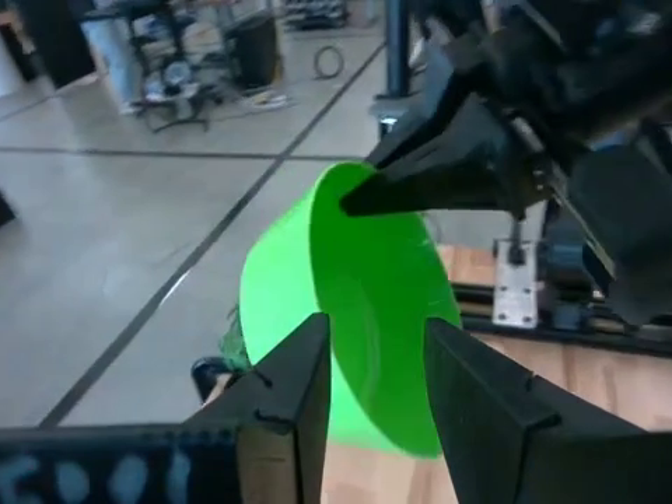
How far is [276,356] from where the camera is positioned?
0.267 feet

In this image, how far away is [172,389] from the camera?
1.643 m

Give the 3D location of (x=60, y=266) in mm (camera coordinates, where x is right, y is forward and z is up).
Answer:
(-1470, 2416, -79)

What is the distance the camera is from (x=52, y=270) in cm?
239.0

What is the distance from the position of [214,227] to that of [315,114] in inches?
64.30

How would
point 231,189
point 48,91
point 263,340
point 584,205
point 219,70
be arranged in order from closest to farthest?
point 584,205 < point 263,340 < point 231,189 < point 219,70 < point 48,91

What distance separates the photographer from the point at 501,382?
7.1 cm

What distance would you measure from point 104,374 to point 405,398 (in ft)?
6.092

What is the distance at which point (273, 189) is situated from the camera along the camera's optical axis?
2.793 metres

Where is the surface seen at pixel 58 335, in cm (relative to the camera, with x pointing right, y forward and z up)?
(-121.7, 197.6, -36.5)

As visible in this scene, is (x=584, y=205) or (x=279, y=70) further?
(x=279, y=70)

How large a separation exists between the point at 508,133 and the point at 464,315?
45.5 cm

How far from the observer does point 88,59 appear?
455.7cm

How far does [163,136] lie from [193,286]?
2111 mm

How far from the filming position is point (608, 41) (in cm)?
16.1

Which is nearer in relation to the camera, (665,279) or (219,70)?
(665,279)

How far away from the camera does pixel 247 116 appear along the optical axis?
3.881 metres

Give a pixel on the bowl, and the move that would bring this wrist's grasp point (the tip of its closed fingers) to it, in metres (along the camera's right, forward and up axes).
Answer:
(370, 329), offset (0.006, 0.120, -0.019)
